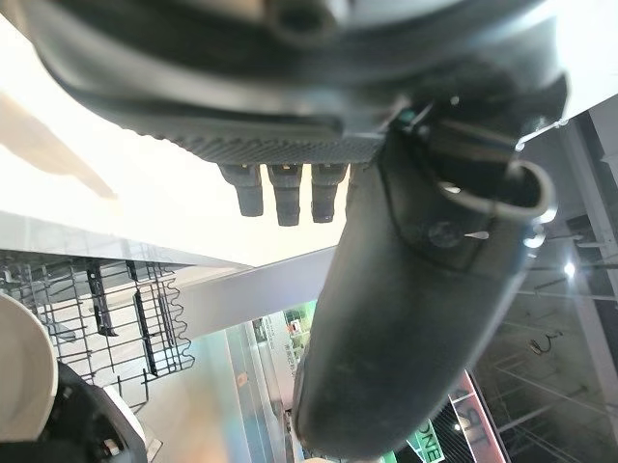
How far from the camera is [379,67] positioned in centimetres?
4.7

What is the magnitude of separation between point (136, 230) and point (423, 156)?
0.618 ft

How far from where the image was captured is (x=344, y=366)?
0.081 meters

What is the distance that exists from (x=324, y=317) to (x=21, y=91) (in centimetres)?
13.8

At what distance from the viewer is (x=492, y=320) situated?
6.5 cm

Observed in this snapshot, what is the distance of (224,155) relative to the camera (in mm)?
71

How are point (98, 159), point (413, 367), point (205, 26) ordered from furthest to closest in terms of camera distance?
1. point (98, 159)
2. point (413, 367)
3. point (205, 26)

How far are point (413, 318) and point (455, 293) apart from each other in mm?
11

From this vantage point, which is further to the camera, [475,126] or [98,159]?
[98,159]

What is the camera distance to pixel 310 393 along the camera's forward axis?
97 millimetres

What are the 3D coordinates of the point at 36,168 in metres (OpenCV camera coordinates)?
(-0.108, -0.029, 0.112)

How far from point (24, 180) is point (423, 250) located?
0.136 m

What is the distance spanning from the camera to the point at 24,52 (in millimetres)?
107

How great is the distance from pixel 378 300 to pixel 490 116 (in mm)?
43

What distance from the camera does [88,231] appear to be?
0.143 meters

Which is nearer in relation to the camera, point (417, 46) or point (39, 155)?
point (417, 46)

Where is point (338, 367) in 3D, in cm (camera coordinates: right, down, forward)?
(0.5, 3.4, 8.2)

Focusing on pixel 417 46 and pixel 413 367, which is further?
pixel 413 367

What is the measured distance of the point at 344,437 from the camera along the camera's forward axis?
0.323 feet

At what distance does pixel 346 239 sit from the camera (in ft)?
0.245

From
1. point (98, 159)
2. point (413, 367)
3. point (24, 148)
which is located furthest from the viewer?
point (98, 159)

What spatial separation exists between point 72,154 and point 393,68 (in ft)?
0.499

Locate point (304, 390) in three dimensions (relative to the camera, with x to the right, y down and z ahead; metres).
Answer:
(-0.006, 0.050, 0.102)
